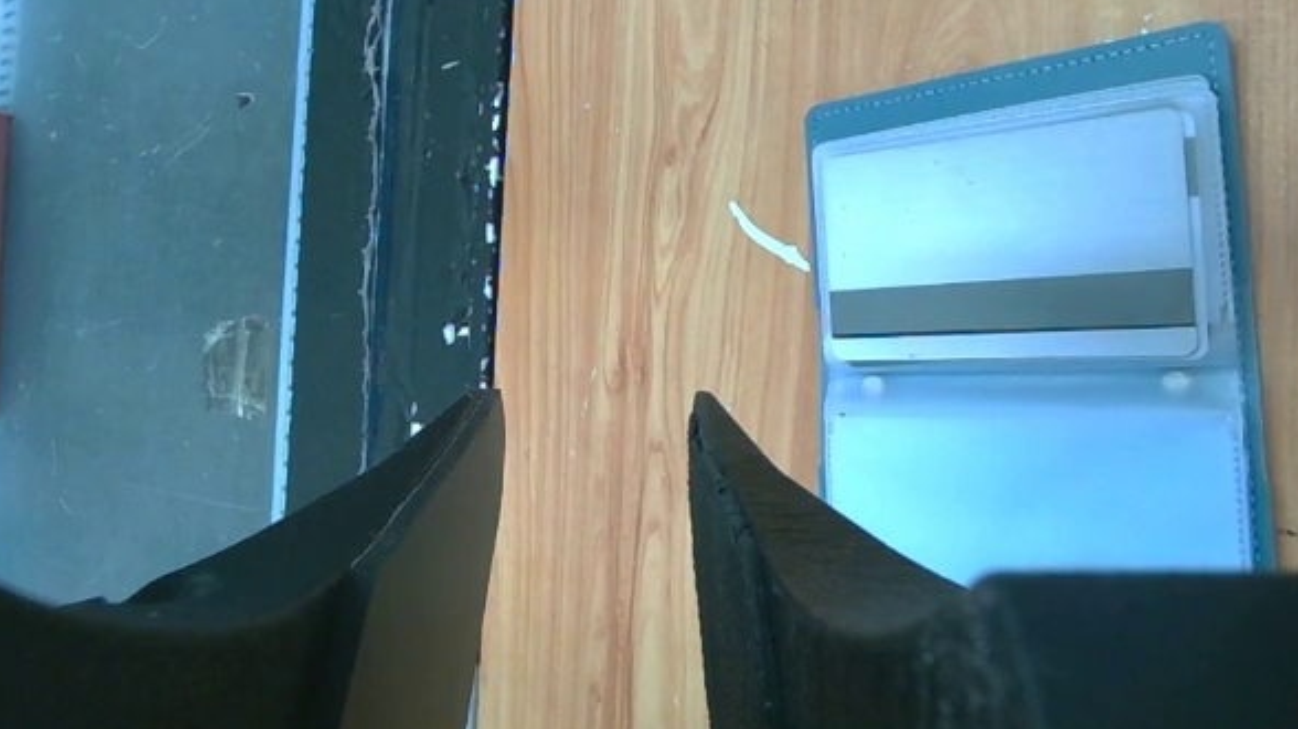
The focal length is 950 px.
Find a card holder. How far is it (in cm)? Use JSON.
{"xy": [1027, 191], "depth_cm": 22.4}
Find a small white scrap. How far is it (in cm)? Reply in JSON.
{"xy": [773, 246], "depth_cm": 28.1}
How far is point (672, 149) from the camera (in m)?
0.305
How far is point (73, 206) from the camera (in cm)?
56.5
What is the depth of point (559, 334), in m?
0.330
